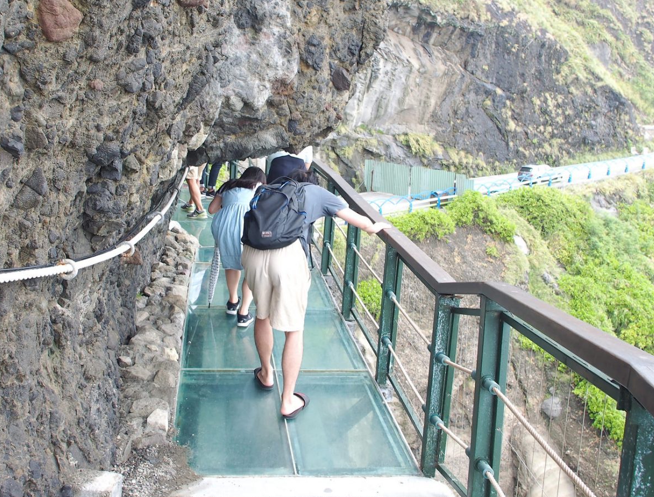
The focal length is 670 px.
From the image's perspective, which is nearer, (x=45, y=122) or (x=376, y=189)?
(x=45, y=122)

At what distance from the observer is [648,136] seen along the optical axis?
36.4 metres

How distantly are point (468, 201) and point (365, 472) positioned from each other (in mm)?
14125

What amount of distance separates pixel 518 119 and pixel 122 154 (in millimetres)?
28522

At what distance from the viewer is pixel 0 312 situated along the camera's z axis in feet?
6.77

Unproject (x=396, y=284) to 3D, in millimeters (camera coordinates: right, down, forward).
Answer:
(363, 188, 3609)

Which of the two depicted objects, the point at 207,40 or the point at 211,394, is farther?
the point at 211,394

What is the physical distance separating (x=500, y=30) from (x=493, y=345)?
27797 mm

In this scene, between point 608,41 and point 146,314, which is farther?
point 608,41

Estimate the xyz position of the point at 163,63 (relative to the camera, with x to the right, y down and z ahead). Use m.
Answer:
(-0.66, -0.74, 2.64)

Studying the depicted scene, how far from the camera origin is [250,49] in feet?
11.8

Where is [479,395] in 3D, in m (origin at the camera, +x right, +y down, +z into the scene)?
(0.49, 0.48, 2.25)

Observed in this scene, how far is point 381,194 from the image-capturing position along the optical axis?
77.8ft

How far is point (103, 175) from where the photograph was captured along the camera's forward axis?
2.67m

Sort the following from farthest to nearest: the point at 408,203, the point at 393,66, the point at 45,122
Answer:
the point at 393,66, the point at 408,203, the point at 45,122

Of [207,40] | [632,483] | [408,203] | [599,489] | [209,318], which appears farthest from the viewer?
[408,203]

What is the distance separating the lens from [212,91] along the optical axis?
344 cm

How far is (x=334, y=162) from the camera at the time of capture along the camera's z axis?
23.7 m

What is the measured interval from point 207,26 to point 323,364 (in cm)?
206

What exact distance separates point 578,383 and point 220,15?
11.0 m

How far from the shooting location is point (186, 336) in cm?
434

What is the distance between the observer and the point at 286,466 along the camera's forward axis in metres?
3.11

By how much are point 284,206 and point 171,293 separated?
1845mm
